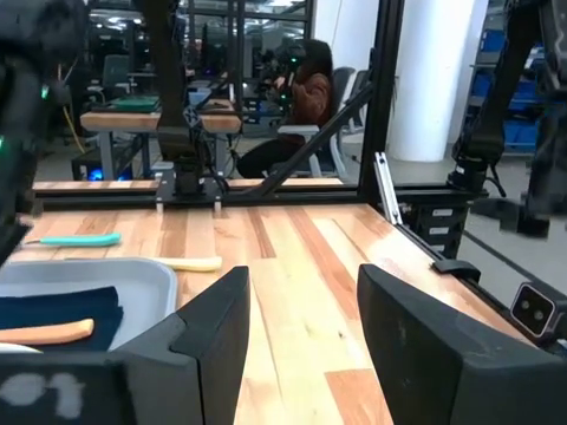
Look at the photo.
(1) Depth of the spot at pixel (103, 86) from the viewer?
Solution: 127.3 in
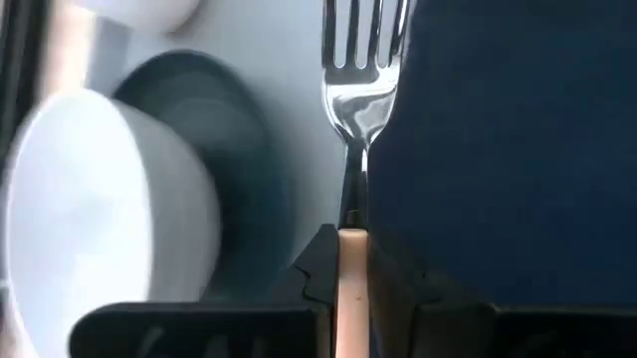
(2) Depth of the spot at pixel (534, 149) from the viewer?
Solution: 5.1 in
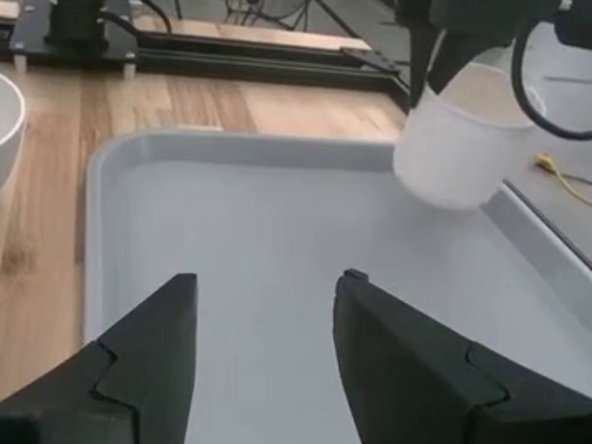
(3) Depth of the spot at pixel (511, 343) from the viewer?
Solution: 14.6 in
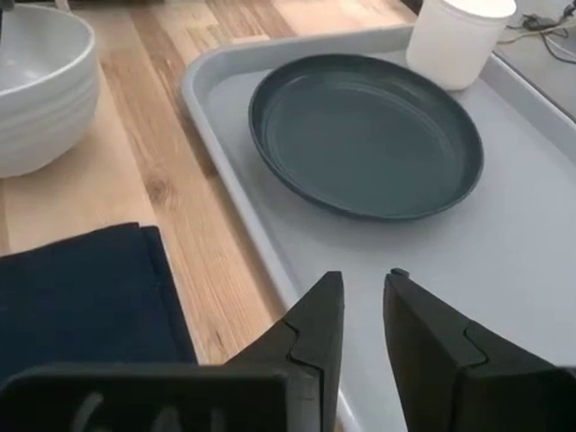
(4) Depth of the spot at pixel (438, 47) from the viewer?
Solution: 14.7 in
